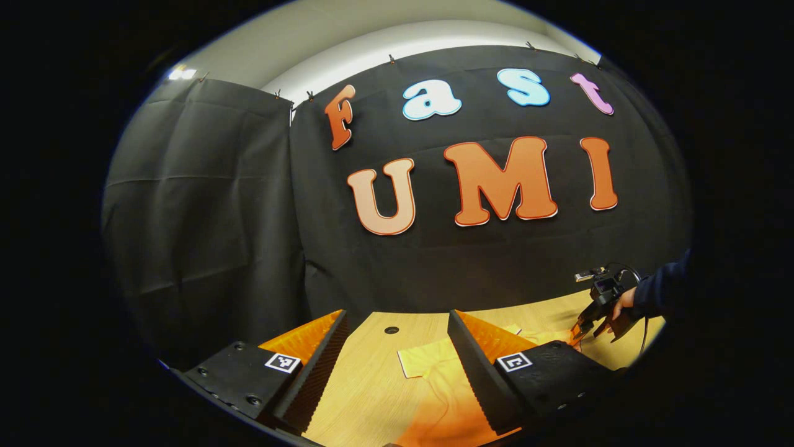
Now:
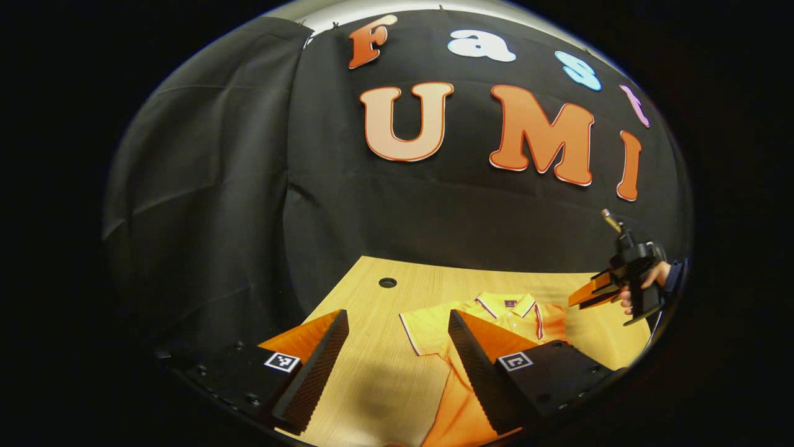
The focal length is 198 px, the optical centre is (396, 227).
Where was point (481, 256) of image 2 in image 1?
[471, 300]
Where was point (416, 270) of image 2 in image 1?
[416, 319]
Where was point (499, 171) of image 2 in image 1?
[466, 229]
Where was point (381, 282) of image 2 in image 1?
[386, 330]
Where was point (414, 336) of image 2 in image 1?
[406, 366]
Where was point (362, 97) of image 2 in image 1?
[348, 180]
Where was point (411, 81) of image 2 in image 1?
[381, 161]
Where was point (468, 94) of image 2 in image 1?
[426, 163]
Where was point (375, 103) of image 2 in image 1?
[359, 187]
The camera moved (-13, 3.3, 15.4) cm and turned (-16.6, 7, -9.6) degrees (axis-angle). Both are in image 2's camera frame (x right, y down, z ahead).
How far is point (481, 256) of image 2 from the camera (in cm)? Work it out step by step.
In image 1: (471, 300)
Lens distortion: too large to triangulate
Estimated depth ≈ 63.1 cm
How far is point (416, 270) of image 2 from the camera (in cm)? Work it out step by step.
In image 1: (416, 319)
Lens distortion: too large to triangulate
Estimated depth ≈ 65.3 cm
